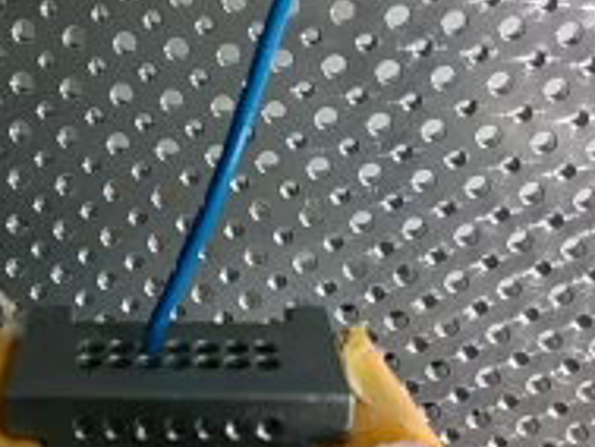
Input: Along the viewing direction, how far away is the surface at (250, 48), in cm?
Output: The surface at (250, 48) is at a depth of 35.8 centimeters.
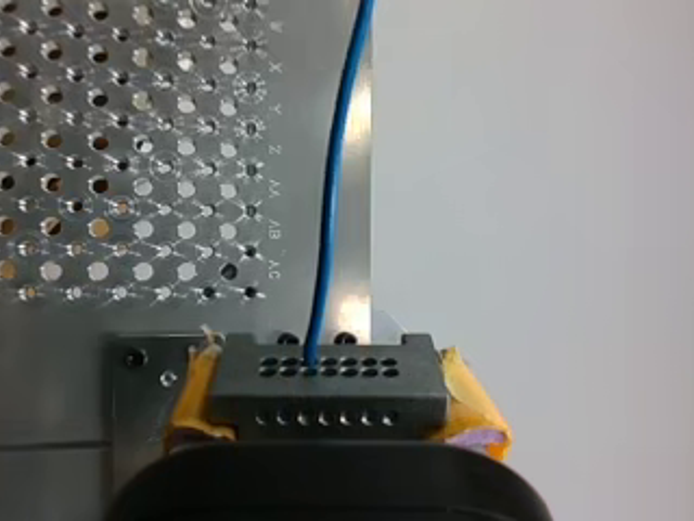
Input: Along the viewing direction, how far away is the surface at (233, 322), in cm?
Output: The surface at (233, 322) is at a depth of 31.3 centimeters.
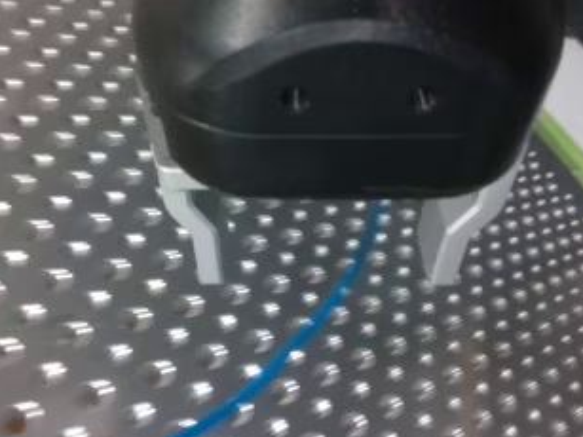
Input: Along the viewing direction, how far away is the surface at (65, 426), in cm?
Output: The surface at (65, 426) is at a depth of 15.5 centimeters.
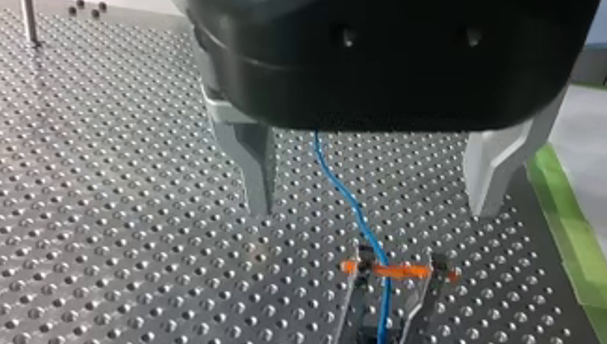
Input: Along the viewing direction, how far away is the surface at (56, 255), in cm?
Output: The surface at (56, 255) is at a depth of 40.1 centimeters.
